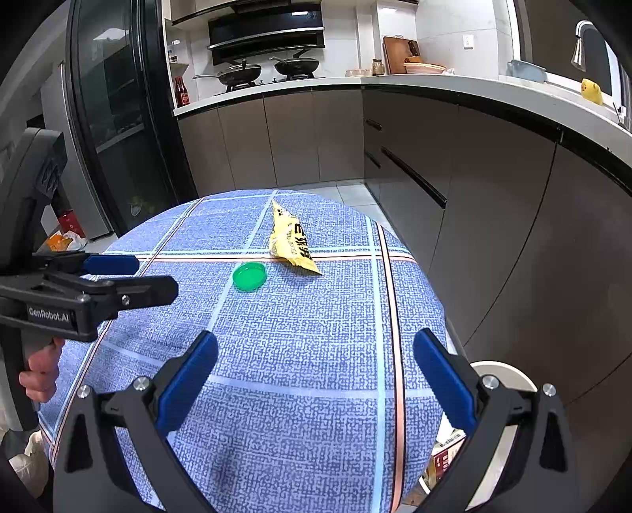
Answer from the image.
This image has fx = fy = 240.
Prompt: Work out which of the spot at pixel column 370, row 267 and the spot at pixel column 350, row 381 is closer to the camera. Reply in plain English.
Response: When the spot at pixel column 370, row 267 and the spot at pixel column 350, row 381 are compared by distance to the camera, the closer is the spot at pixel column 350, row 381.

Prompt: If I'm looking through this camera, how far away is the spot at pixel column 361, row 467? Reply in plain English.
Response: The spot at pixel column 361, row 467 has a depth from the camera of 11 cm.

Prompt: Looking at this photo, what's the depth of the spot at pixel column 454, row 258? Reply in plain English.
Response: Relative to the camera, the spot at pixel column 454, row 258 sits at a depth of 70 cm.

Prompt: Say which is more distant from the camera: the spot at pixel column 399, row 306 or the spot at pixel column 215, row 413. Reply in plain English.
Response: Between the spot at pixel column 399, row 306 and the spot at pixel column 215, row 413, the one lying at greater depth is the spot at pixel column 399, row 306.

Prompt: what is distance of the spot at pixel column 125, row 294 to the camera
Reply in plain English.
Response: Seen from the camera, the spot at pixel column 125, row 294 lies at a depth of 10 cm.

